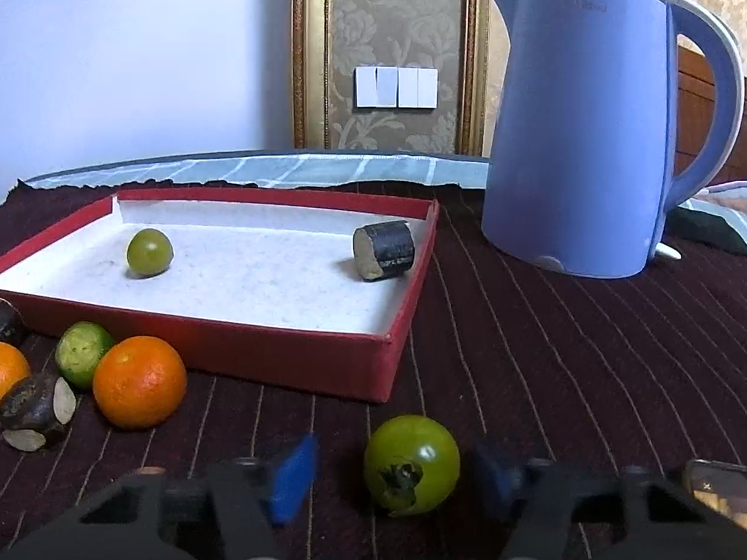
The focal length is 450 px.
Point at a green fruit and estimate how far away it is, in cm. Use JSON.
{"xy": [412, 457], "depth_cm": 13.2}
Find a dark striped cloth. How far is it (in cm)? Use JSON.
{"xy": [676, 363], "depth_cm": 21.3}
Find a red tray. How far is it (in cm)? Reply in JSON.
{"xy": [259, 296], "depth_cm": 25.8}
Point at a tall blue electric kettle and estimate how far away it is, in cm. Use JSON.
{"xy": [584, 185], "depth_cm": 27.7}
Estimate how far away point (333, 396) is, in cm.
19.0
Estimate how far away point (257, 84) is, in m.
0.852
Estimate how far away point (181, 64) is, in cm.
79.1
